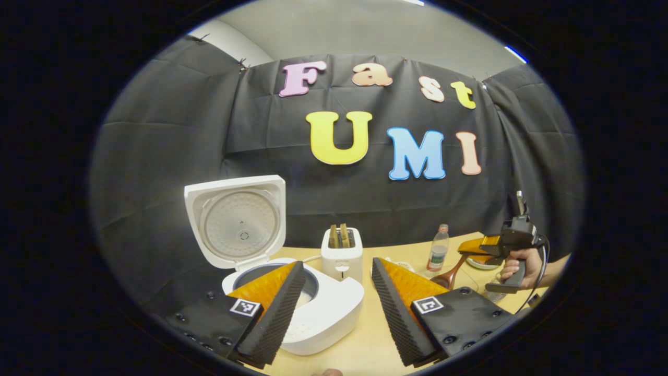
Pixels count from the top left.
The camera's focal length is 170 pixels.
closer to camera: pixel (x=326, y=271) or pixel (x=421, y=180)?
pixel (x=326, y=271)
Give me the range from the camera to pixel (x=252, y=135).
86.4 centimeters
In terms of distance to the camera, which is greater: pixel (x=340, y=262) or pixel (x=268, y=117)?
pixel (x=268, y=117)
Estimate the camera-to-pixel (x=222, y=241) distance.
33.0 centimeters
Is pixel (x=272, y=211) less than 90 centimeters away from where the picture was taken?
yes
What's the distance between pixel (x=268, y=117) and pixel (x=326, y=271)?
95.8 centimeters
